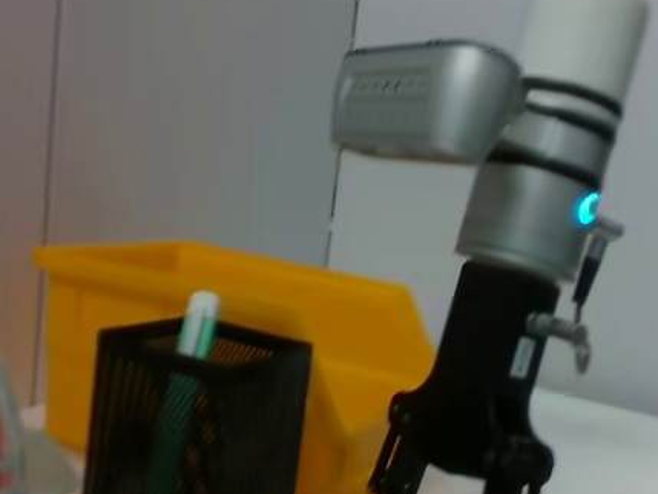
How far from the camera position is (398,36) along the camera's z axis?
0.972 meters

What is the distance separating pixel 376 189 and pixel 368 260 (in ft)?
0.250

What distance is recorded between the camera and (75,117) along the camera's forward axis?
0.653 m

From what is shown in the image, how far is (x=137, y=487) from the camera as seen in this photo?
406mm

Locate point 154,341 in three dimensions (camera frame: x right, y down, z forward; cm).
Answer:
(-8.4, 4.5, 45.0)

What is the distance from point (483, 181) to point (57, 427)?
32.0cm

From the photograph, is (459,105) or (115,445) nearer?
(459,105)

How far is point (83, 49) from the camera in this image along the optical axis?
2.132ft

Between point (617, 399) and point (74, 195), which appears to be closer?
point (74, 195)

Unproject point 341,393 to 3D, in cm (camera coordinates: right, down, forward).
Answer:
(0.8, 9.6, 61.0)

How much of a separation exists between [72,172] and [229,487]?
0.331m

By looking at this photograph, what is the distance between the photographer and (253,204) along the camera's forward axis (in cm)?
87.1

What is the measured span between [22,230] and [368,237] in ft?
1.469

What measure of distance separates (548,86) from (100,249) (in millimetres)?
322

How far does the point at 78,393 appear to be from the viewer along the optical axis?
0.565 m

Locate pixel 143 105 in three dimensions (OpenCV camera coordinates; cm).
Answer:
(-13.9, -10.6, 71.2)

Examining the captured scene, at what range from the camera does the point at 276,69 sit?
0.871 metres

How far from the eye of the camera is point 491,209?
0.400 m

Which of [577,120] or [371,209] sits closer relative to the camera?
[577,120]

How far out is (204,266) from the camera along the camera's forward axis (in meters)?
0.668

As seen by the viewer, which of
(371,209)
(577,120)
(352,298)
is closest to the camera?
(577,120)

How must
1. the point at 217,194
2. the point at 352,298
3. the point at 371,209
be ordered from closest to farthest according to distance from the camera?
the point at 352,298 → the point at 217,194 → the point at 371,209

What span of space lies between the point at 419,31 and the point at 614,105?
0.584 metres
